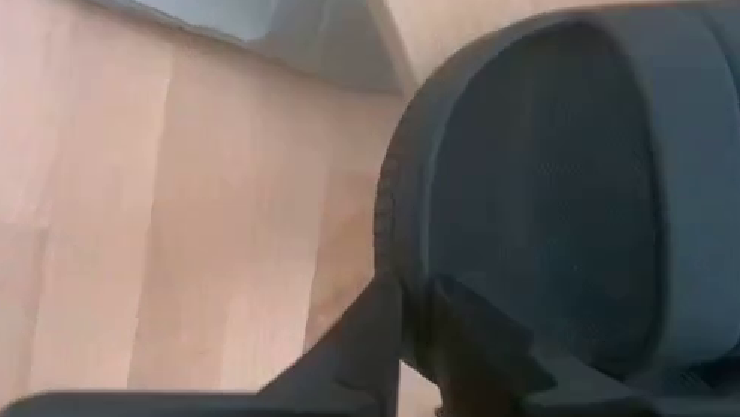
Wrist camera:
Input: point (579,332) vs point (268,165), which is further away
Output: Point (268,165).
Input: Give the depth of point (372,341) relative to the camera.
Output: 7.5 cm.
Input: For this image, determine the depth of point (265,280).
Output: 28.0 cm.
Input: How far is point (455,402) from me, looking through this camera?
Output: 8.3 cm.
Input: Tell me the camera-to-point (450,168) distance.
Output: 11.8 cm.
